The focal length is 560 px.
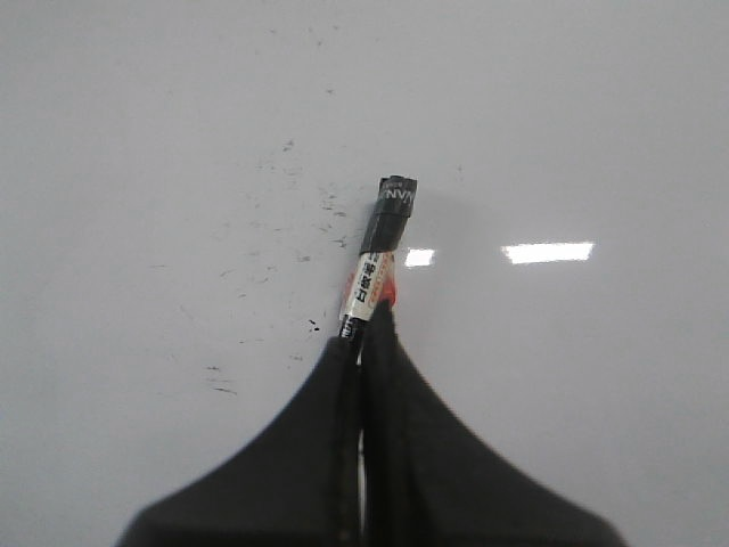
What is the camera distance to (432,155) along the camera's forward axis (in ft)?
1.087

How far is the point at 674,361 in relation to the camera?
316 millimetres

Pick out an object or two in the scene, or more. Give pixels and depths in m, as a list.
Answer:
- whiteboard [137,138]: 0.332 m
- marker [381,244]: 0.300 m

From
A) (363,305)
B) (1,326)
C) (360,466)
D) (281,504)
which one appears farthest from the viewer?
(1,326)

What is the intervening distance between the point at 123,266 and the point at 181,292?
0.122 feet

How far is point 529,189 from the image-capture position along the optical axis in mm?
329

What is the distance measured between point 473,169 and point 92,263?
228 mm

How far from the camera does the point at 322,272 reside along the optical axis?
0.325m

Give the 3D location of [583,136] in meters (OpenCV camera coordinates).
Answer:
(0.129, -0.066, 0.331)

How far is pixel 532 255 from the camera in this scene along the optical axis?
32.5cm

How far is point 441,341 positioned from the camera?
32.1 centimetres

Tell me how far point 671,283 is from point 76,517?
35.9 centimetres

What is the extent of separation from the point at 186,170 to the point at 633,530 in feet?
1.059

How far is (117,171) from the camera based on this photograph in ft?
1.084

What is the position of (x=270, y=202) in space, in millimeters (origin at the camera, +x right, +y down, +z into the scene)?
(-56, -27, 329)

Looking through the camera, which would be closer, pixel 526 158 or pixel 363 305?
pixel 363 305

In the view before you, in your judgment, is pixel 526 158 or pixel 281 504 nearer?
pixel 281 504

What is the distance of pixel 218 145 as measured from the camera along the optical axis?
0.332 metres
